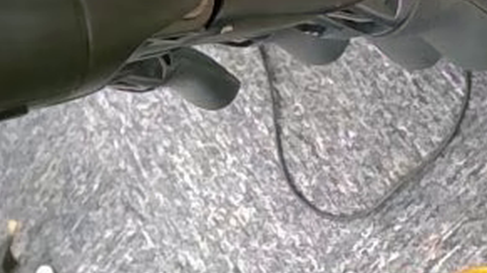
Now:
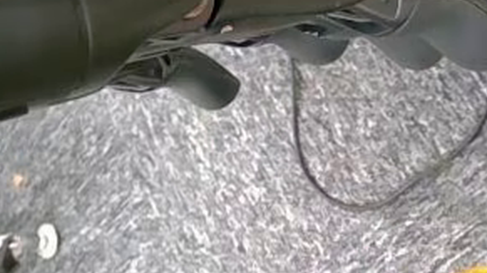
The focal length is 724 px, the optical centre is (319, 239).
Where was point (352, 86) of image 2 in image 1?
[330, 99]
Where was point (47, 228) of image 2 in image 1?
[45, 269]
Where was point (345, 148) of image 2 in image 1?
[329, 160]
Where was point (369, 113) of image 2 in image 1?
[348, 124]
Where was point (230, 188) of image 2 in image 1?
[220, 212]
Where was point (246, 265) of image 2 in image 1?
out of view
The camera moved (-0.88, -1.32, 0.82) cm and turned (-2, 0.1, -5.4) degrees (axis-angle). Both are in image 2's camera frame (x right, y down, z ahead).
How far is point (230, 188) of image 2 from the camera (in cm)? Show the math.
Same point in image 1: (220, 212)
Lens distortion: small
Without the rotation = (220, 212) rotated by (2, -0.1, 5.4) degrees = (223, 177)
Disparity in y = 177 - 188 = -11 px
Pixels from centre = 177 - 239 = -62 px
Depth = (focal length * move down - pixels from centre * move ahead) / disparity = (724 * (-1.32) - (-62) * 0.82) / (-11) = (-955.68 - (-50.84)) / (-11) = -904.84 / (-11) = 82.3 cm
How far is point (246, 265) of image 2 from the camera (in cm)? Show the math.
Same point in image 1: out of view, so can't triangulate
Depth ~ 80.8 cm
